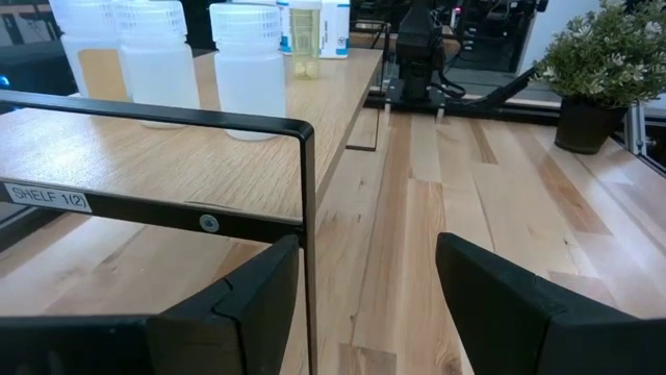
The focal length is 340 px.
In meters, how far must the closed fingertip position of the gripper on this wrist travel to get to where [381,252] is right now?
0.222

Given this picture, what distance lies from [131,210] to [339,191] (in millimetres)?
306

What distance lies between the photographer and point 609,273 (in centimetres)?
31.0

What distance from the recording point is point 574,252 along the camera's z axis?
333 millimetres

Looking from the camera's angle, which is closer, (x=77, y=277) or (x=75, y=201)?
(x=75, y=201)

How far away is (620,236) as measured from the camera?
0.358 metres

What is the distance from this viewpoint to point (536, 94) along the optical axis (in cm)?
69.4

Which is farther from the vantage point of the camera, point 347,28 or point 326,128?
point 347,28

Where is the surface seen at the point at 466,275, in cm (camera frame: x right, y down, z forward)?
(3.3, 2.1, 8.5)

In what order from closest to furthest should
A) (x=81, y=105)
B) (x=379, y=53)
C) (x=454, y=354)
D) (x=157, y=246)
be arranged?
(x=81, y=105), (x=454, y=354), (x=157, y=246), (x=379, y=53)

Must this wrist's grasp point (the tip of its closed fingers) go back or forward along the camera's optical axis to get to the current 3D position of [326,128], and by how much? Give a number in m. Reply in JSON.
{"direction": "forward", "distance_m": 0.082}

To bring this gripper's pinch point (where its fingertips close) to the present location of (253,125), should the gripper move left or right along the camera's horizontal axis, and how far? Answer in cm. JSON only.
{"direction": "left", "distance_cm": 3.5}

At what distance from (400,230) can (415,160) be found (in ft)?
0.591

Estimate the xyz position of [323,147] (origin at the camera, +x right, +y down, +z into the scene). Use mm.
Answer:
(-7, -22, 169)

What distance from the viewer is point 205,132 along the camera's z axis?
180 mm

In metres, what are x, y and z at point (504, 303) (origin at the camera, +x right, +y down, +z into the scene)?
(0.035, 0.023, 0.070)

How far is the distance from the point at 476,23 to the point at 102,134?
2.901 meters

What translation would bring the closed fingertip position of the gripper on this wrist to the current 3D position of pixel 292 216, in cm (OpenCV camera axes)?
(-2.5, -1.0, 1.0)

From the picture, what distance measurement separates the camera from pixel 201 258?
0.308 metres

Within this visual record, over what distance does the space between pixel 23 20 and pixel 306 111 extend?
4.132m

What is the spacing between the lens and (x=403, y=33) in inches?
24.67

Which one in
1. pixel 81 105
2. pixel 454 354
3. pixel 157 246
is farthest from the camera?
pixel 157 246

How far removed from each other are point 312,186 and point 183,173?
65 millimetres

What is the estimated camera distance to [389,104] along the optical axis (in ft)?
2.283

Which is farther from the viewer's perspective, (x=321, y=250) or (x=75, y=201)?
(x=321, y=250)

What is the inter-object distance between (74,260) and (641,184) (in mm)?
683

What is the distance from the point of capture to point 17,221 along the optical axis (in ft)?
1.051
